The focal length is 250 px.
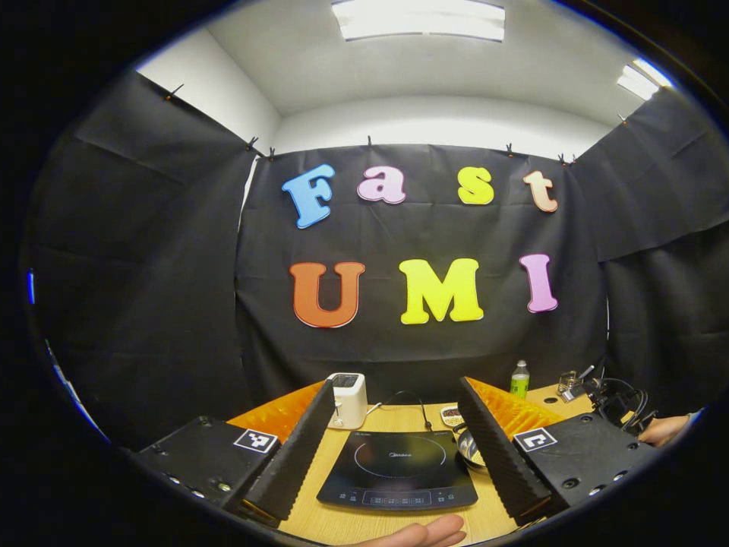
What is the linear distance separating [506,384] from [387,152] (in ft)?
4.418

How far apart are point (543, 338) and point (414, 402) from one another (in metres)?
0.613

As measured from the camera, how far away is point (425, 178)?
1.034 metres

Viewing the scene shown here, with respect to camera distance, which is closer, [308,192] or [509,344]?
[509,344]

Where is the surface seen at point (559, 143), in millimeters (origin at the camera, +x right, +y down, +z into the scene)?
(1572, -1283, 1253)

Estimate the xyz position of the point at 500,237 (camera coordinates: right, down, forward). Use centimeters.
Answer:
(58.0, -18.1, 91.3)

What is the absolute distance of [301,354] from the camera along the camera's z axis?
89.4 centimetres

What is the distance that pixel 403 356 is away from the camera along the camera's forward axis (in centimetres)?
87.6

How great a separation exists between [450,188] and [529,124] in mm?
1519

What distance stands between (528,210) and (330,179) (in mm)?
954

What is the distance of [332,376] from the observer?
2.347ft

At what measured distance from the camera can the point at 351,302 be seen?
946mm

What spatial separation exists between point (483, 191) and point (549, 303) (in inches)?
25.63

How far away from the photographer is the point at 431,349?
0.871 metres

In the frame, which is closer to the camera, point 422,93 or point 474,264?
point 474,264

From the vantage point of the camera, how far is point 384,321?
36.21 inches

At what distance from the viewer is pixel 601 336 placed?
0.646 m

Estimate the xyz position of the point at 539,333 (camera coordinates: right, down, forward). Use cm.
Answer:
(71.2, 28.7, 78.1)

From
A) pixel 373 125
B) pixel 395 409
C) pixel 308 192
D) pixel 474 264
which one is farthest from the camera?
pixel 373 125

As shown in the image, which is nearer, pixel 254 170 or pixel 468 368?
pixel 468 368

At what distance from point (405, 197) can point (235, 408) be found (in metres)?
1.270

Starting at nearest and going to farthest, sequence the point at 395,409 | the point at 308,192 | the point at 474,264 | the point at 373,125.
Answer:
the point at 395,409
the point at 474,264
the point at 308,192
the point at 373,125

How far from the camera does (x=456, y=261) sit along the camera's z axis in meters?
0.931
